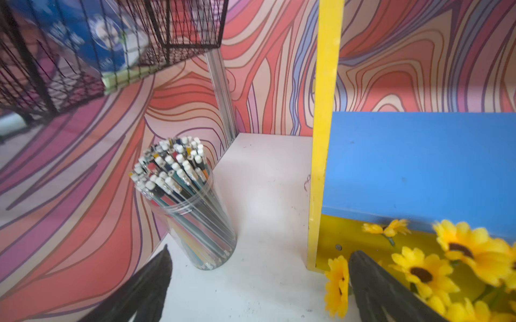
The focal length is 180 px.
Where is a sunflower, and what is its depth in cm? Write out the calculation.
Location: (427, 271)
Opposite edges: (415, 284), (441, 259)
Size in the image = √((441 - 415)² + (284 - 259)²) = 36 px
True size ≈ 2.5 cm
Depth = focal length × true size / size in the image = 180 × 2.5 / 36 = 12.5 cm
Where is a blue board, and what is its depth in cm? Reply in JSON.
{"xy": [425, 168], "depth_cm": 19.3}
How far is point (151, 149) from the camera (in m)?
0.21
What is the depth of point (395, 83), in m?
0.43
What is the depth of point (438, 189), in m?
0.17
